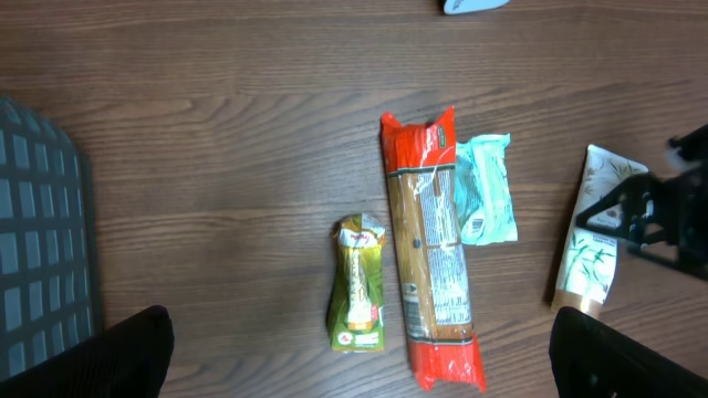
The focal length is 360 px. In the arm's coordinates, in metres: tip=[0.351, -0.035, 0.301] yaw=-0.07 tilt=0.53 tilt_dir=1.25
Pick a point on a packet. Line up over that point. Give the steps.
Packet: pixel (418, 145)
Going straight down, the gripper lands at: (312, 245)
Offset right in the picture ~ 0.105 m
Offset up in the picture ~ 0.108 m
Picture right, in the arm's axes = (cos(yaw), sin(yaw)) = (cos(-0.07), sin(-0.07)) = (0.998, -0.070)
Picture up, in the arm's axes = (-sin(yaw), cos(yaw)) = (0.070, 0.998)
Move = offset right * picture right + offset up * picture up = 0.105 * (0.998, -0.070) + 0.108 * (0.070, 0.998) = (0.112, 0.100) m
Target = tip + move = (0.351, -0.035) + (0.112, 0.100) = (0.463, 0.065) m
Length of the move = sqrt(0.112**2 + 0.100**2) = 0.150 m
Lined up before moving (within 0.02 m)? 0.150 >= 0.02, so no
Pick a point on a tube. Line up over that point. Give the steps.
Tube: pixel (589, 261)
Going straight down, the gripper lands at: (312, 245)
Offset right in the picture ~ 0.309 m
Offset up in the picture ~ -0.013 m
Picture right, in the arm's axes = (cos(yaw), sin(yaw)) = (cos(-0.07), sin(-0.07)) = (0.998, -0.070)
Picture up, in the arm's axes = (-sin(yaw), cos(yaw)) = (0.070, 0.998)
Move = offset right * picture right + offset up * picture up = 0.309 * (0.998, -0.070) + (-0.013) * (0.070, 0.998) = (0.307, -0.035) m
Target = tip + move = (0.351, -0.035) + (0.307, -0.035) = (0.658, -0.070) m
Length of the move = sqrt(0.307**2 + (-0.035)**2) = 0.309 m
Lined up before moving (within 0.02 m)? 0.309 >= 0.02, so no
